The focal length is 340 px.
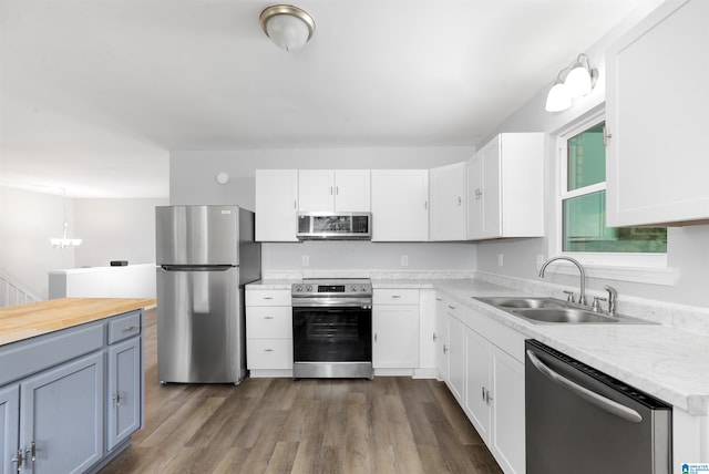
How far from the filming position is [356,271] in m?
3.84

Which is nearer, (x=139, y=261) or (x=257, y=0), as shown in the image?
(x=257, y=0)

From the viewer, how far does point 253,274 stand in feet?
11.6

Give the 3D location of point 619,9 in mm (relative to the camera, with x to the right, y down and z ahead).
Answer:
(1329, -1140, 1679)

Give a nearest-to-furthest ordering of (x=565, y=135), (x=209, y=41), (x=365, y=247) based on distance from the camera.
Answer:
(x=209, y=41) < (x=565, y=135) < (x=365, y=247)

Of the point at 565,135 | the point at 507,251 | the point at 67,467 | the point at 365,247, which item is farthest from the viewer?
the point at 365,247

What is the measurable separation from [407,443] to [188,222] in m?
2.55

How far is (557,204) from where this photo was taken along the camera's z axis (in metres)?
2.37

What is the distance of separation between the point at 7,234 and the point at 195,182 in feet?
18.2

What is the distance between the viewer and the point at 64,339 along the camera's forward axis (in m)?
1.59

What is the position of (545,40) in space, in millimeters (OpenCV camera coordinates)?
(1090, -1121, 1911)

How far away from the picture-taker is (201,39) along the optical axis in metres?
1.88

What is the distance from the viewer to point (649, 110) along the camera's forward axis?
3.96ft

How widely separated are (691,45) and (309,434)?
2674 millimetres

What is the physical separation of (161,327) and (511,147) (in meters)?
3.37

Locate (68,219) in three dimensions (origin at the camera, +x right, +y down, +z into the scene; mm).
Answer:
(-6639, -398, 7770)

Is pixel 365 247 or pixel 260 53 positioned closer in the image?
pixel 260 53

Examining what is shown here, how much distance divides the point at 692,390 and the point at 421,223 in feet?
9.04

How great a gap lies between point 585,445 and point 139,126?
13.2ft

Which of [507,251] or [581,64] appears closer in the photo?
[581,64]

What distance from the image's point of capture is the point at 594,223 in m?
2.14

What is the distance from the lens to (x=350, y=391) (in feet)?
9.62

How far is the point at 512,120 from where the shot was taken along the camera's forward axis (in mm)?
2992
